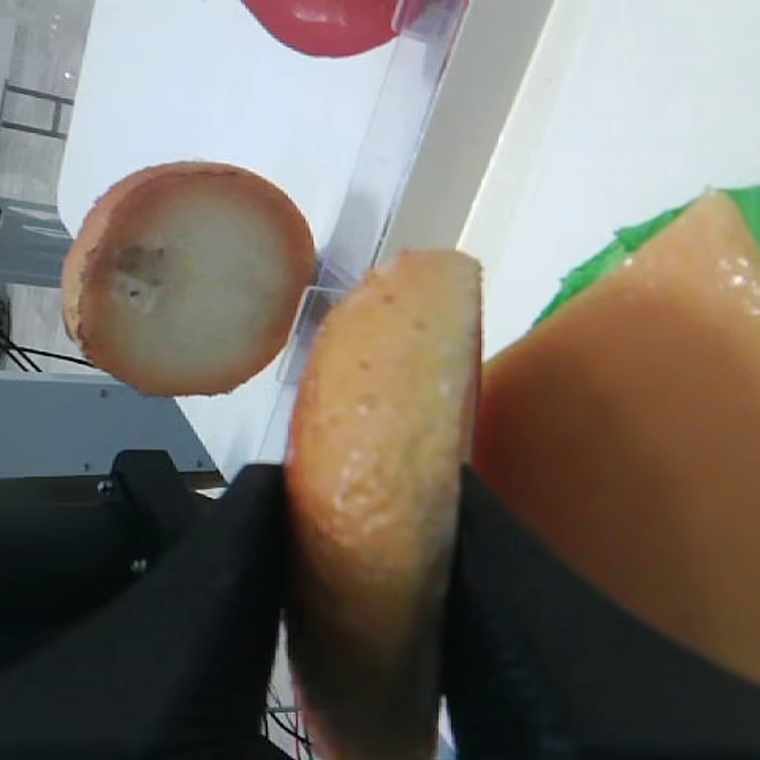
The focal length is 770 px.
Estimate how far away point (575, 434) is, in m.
0.152
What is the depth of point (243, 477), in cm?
11.1
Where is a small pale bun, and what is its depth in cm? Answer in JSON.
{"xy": [189, 265], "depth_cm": 28.9}
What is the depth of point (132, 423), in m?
1.030
